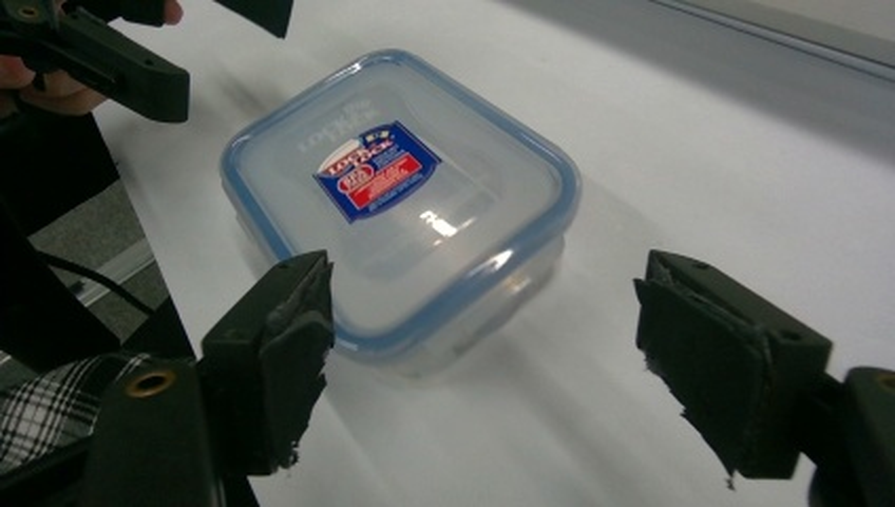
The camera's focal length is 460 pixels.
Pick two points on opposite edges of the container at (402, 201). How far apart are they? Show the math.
Physical size ≈ 12.4 cm
Edges: (316, 83), (507, 320)
Size in pixels = √((507 − 316)² + (320 − 83)²) = 304 px
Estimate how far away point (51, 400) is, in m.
0.253
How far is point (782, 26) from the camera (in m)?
0.213
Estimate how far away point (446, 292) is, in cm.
12.8
